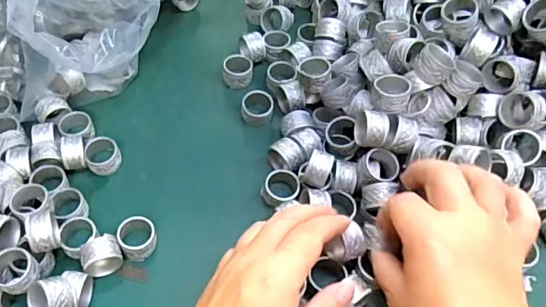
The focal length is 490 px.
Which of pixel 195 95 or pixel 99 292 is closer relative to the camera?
pixel 99 292

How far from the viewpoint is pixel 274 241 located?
0.28 metres

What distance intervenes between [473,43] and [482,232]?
16.7 centimetres

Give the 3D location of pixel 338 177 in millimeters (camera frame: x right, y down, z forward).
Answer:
(50, 19, 377)

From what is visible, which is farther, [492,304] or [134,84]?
[134,84]

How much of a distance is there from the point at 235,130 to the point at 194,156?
0.04 meters

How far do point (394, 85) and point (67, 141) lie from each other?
0.842 ft

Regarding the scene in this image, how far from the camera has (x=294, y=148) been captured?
1.275ft

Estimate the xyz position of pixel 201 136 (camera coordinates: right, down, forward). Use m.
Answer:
(-0.062, -0.014, 0.419)

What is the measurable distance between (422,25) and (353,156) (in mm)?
129

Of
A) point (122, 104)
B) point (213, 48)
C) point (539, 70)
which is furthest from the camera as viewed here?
point (213, 48)

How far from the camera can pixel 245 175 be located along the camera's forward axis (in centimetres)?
39.9

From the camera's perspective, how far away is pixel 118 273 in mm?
344

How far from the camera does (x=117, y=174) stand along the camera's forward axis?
0.39 meters

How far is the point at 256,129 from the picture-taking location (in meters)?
0.43

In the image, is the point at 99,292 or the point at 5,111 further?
the point at 5,111

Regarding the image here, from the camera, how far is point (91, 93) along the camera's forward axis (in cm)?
43.4

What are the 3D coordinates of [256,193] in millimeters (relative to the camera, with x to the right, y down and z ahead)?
(-14, 32, 389)

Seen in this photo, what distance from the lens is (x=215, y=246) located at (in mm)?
362

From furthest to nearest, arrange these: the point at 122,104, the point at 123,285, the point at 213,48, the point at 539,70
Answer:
the point at 213,48 > the point at 122,104 > the point at 539,70 > the point at 123,285

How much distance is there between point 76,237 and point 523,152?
0.35 meters

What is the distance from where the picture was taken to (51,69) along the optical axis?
15.50 inches

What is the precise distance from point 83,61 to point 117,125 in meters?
0.07
